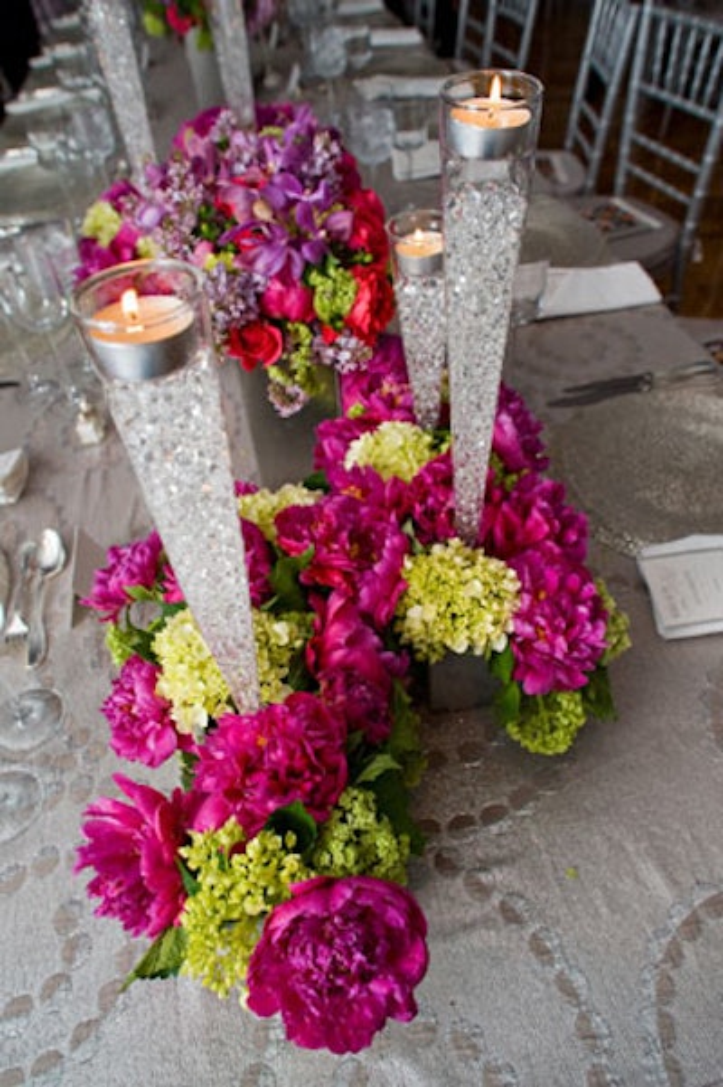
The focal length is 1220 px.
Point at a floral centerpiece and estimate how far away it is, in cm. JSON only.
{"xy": [333, 711], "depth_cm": 81.8}
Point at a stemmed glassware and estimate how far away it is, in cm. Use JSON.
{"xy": [409, 127], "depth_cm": 175.4}
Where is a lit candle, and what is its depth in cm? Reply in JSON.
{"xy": [141, 335], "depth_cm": 67.8}
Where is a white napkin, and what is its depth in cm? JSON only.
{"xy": [597, 290], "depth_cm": 147.7}
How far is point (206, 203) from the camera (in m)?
1.079
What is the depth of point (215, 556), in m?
0.775
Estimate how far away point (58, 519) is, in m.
1.212
